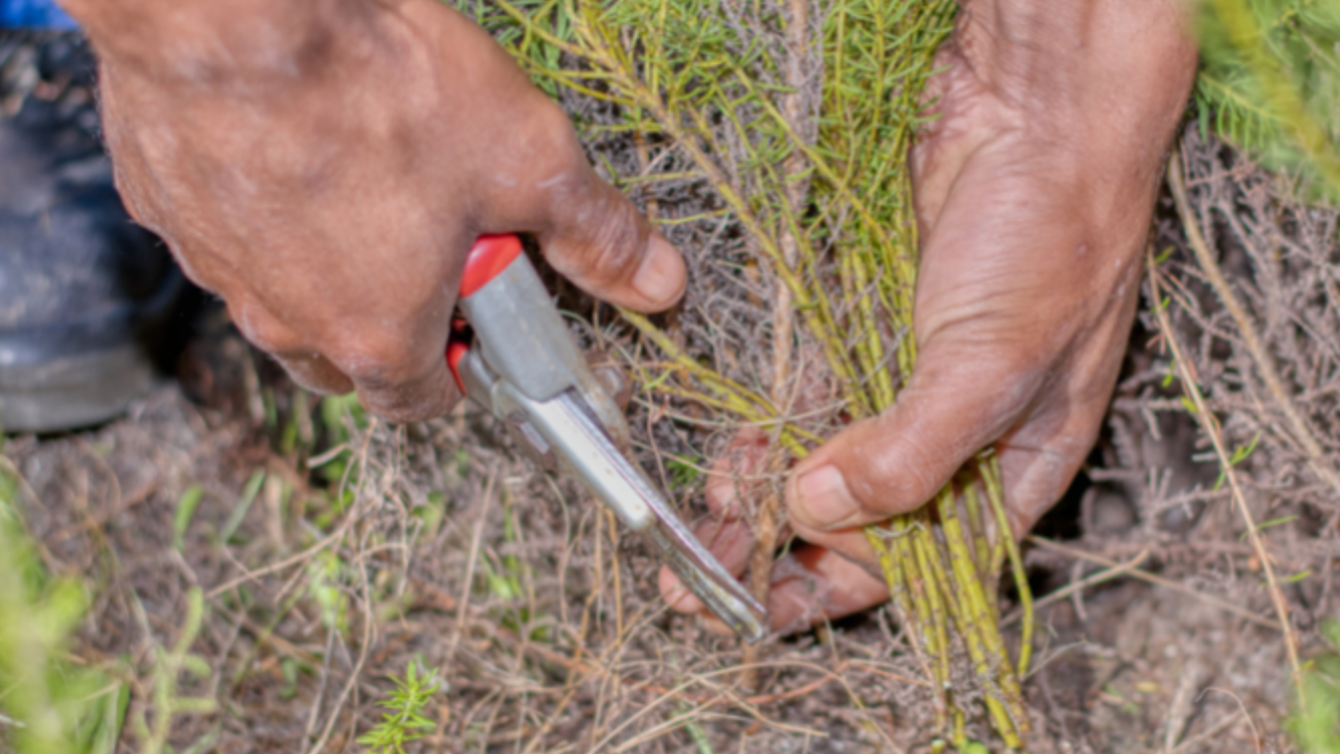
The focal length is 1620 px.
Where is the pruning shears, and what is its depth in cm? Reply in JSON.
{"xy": [573, 413], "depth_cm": 40.3}
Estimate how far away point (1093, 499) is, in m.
0.535
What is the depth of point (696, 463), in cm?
45.6
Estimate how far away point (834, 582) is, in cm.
48.7
